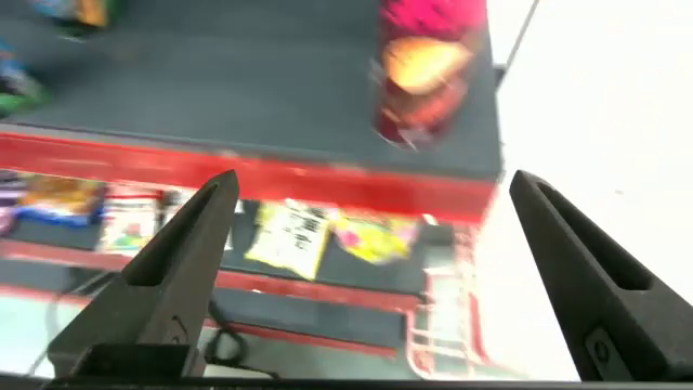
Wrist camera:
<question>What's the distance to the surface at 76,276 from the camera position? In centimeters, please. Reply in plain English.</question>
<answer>The depth of the surface at 76,276 is 105.1 cm.</answer>
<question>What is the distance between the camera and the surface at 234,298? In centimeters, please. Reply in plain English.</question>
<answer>The distance between the lens and the surface at 234,298 is 103.3 cm.</answer>
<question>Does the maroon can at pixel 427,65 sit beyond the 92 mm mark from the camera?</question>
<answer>Yes</answer>
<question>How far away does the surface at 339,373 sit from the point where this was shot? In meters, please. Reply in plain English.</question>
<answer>In this image, the depth of the surface at 339,373 is roughly 1.064 m.</answer>
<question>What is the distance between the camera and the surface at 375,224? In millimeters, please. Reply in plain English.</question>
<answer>From the lens, the surface at 375,224 is about 575 mm away.</answer>
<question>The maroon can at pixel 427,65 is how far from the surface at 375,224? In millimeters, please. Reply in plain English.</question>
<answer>The distance separating the surface at 375,224 and the maroon can at pixel 427,65 is roughly 384 mm.</answer>
